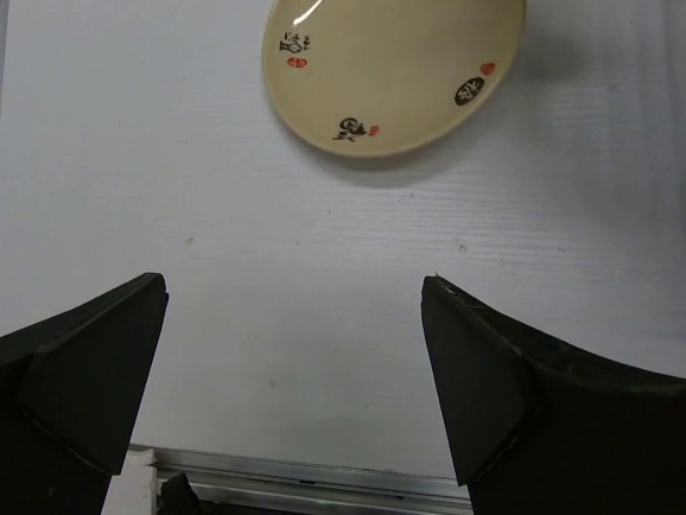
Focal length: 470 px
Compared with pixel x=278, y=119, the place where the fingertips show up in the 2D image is lower.
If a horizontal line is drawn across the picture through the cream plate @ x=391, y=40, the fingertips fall below it.
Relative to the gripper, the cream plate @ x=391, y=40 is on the right.
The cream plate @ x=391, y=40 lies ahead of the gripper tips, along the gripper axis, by 0.19 m.
